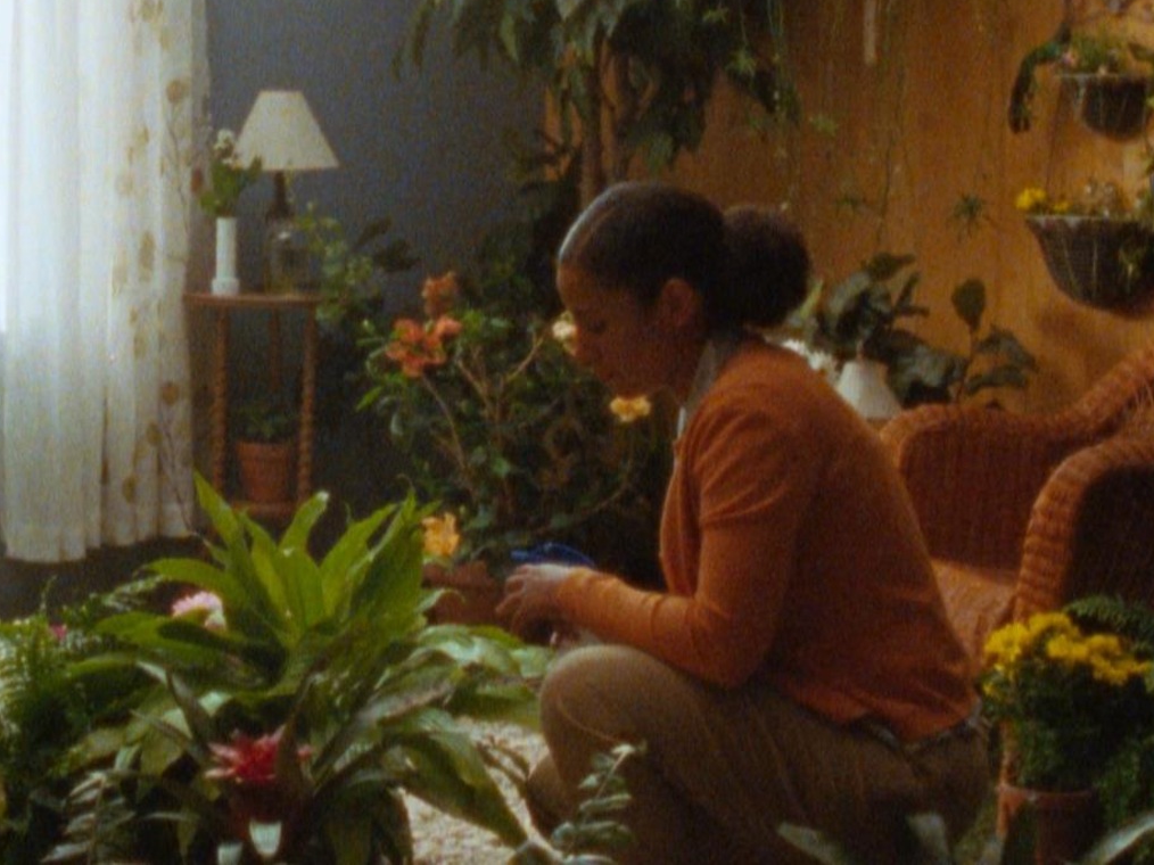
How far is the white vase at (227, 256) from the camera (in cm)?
509.8
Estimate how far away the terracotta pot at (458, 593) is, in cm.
469.9
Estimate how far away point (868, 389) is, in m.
4.281
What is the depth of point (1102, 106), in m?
4.008
